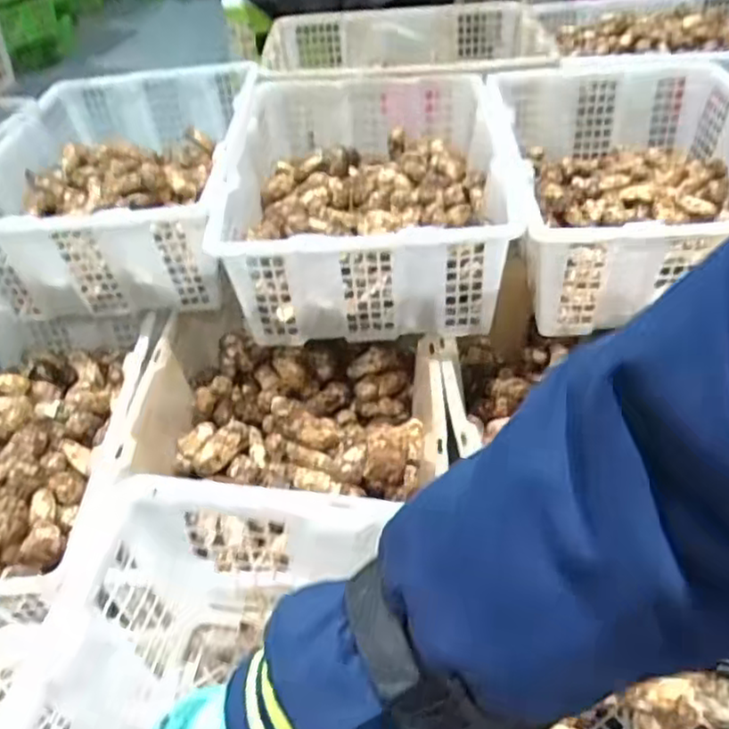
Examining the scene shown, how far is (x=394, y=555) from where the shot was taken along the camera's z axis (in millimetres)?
306

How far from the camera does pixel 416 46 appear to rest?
139.3 cm

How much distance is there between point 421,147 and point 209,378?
1.616ft

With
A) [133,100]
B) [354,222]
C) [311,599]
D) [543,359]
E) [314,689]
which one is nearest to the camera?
[314,689]

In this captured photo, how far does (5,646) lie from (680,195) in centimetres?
94.5

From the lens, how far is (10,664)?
1.898 feet

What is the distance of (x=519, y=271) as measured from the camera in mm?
986

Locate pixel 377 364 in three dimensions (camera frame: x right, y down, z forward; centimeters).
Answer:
(1.7, -0.1, 92.5)

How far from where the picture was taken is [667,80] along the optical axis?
3.611 feet

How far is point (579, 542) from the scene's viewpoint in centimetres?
25.7

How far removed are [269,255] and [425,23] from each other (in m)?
0.815

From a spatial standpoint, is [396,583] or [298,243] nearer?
[396,583]

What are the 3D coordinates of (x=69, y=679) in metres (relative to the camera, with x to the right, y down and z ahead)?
(-0.168, 0.180, 0.400)

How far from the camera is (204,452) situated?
2.737ft

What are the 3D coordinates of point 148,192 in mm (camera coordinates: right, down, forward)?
(-297, -236, 966)

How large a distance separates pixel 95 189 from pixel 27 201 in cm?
9.4

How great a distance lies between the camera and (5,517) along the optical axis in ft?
2.415

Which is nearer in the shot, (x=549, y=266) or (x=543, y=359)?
(x=549, y=266)

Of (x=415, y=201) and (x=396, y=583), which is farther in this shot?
(x=415, y=201)

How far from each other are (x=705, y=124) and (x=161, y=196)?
2.765 feet

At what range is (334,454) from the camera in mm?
822

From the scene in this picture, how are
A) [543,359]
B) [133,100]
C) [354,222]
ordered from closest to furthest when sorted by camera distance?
[354,222]
[543,359]
[133,100]

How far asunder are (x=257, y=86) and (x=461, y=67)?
319 millimetres
